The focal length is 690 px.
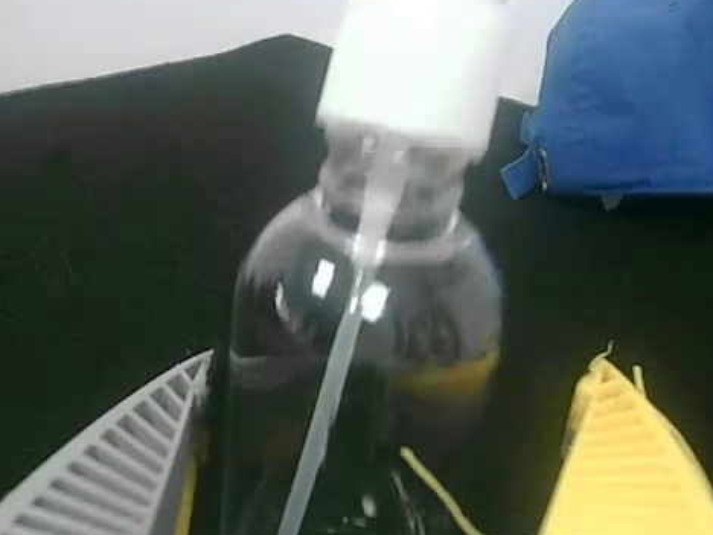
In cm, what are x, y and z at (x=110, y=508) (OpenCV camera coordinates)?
(-3.1, 3.0, 8.6)

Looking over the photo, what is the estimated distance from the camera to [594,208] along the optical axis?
0.38 m

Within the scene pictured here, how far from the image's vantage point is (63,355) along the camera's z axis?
0.23 meters

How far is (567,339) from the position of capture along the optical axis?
0.28m

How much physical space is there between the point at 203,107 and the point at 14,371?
27.5 cm

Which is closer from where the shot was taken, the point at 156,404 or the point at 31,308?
the point at 156,404

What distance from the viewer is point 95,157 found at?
368 millimetres

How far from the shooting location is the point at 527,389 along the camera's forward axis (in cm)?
24.9

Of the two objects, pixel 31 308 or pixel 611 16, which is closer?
pixel 31 308

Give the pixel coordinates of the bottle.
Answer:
[354,386]

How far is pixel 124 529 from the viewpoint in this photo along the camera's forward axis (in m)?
0.08

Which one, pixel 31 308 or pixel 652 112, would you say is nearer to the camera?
pixel 31 308

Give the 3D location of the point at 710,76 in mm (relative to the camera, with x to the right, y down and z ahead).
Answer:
(162, -88, 332)

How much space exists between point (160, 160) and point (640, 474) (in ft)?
1.08

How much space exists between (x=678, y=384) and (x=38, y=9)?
30.30 inches

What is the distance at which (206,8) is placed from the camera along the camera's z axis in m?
0.67

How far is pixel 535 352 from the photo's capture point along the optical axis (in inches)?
10.62

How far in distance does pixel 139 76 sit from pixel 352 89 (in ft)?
1.41
